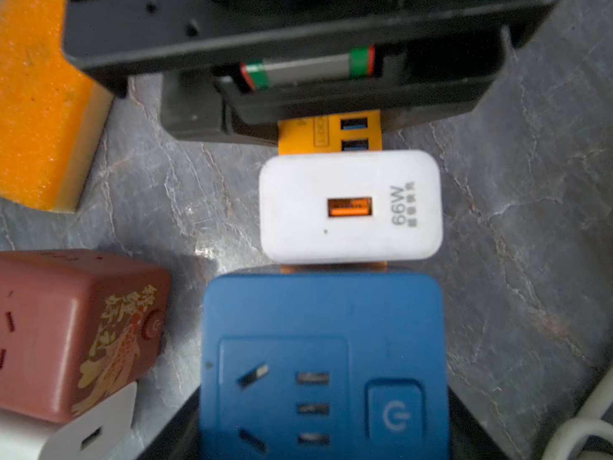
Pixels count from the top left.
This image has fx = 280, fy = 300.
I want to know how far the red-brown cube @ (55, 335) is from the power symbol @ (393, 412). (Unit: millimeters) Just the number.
129
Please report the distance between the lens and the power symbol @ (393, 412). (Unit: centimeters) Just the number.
6.2
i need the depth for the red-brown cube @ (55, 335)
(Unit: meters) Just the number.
0.115
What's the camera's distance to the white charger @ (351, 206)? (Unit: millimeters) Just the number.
77
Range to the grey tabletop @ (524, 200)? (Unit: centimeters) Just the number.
14.3
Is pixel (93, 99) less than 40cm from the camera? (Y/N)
Y
